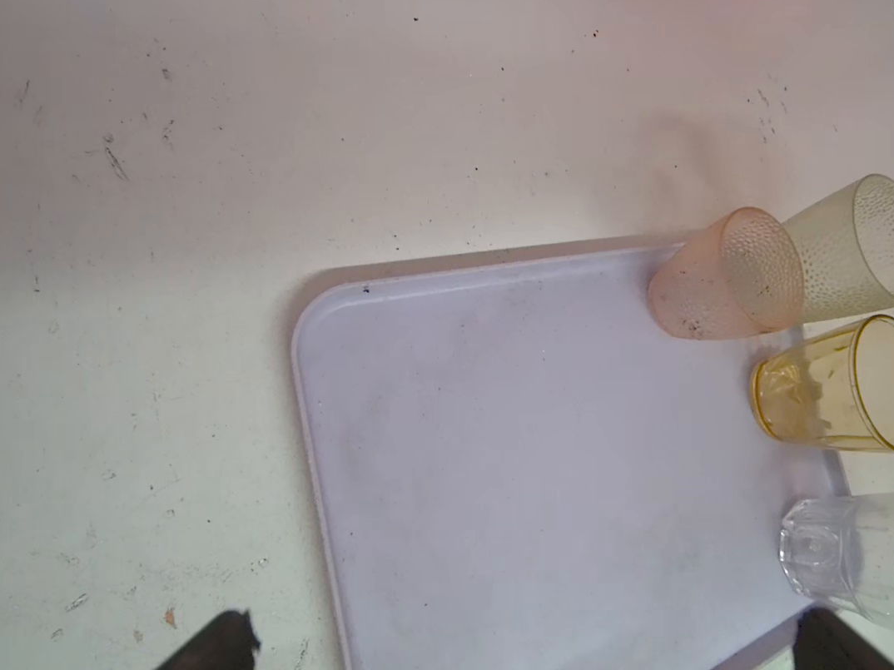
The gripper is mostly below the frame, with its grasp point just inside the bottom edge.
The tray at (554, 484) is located 0.24 meters from the end effector's fingertips.
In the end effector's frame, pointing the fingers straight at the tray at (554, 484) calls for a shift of 0.02 meters right and 0.14 meters down.
